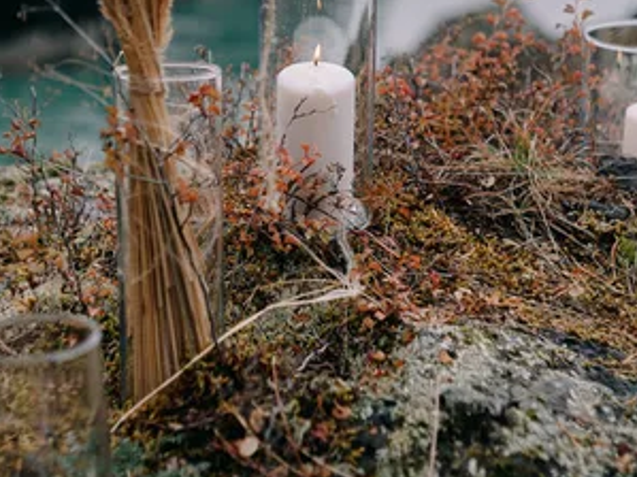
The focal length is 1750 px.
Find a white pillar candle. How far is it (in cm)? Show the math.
Pixel: (318, 120)
Endpoints: (305, 60), (339, 192)
Span in pixels = √((339 − 305)² + (192 − 60)²) = 136 px
True span ≈ 13.3 cm
Depth = focal length × true span ÷ span in pixels = 1750 × 13.3 ÷ 136 = 171.1 cm
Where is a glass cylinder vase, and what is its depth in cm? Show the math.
Pixel: (169, 218)
Endpoints: (160, 384), (173, 64)
Span in pixels = √((173 − 160)² + (384 − 64)²) = 320 px
True span ≈ 27.2 cm
Depth = focal length × true span ÷ span in pixels = 1750 × 27.2 ÷ 320 = 148.8 cm
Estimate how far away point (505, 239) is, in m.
1.79
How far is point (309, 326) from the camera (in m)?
1.57
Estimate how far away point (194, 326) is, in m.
1.51
